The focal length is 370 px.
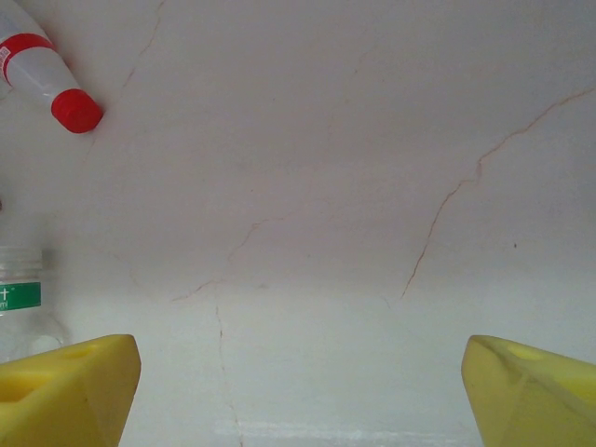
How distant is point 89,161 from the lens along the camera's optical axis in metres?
0.297

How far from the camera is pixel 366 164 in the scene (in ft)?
0.725

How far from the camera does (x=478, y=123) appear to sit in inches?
7.94

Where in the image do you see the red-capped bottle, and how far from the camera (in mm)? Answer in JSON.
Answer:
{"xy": [42, 70], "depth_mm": 276}

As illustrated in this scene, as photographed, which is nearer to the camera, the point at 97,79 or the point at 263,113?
the point at 263,113

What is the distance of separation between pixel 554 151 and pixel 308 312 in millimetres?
161

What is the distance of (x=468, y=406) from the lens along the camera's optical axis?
19.3cm

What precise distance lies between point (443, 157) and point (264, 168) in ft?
0.366

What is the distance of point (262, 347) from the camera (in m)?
0.235

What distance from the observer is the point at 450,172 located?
0.672ft

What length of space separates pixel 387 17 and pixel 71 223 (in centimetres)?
28.3

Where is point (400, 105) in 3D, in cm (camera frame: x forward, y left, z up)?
(21.7, -6.2, 7.0)

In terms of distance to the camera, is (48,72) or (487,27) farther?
(48,72)

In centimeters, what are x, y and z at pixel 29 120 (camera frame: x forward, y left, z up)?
(32.4, 23.9, 9.2)

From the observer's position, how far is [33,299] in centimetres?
27.5

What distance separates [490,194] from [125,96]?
0.892ft

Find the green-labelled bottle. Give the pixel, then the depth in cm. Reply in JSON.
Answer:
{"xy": [19, 303], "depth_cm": 26.4}

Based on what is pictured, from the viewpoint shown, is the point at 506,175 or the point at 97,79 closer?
the point at 506,175

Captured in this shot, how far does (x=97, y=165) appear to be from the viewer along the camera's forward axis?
29.4cm
